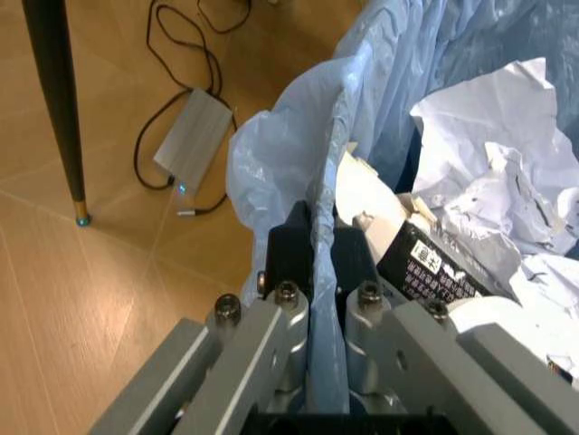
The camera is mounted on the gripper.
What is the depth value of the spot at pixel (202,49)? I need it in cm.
Approximately 105.9 centimetres
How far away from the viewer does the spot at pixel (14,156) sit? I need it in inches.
Approximately 30.1 inches
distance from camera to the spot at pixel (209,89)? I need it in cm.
Approximately 101.6 centimetres
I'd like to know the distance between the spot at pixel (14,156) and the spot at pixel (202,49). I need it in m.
Approximately 0.603 metres
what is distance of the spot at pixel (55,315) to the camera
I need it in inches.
Approximately 27.3 inches
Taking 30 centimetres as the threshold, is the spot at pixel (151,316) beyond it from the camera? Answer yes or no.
Yes
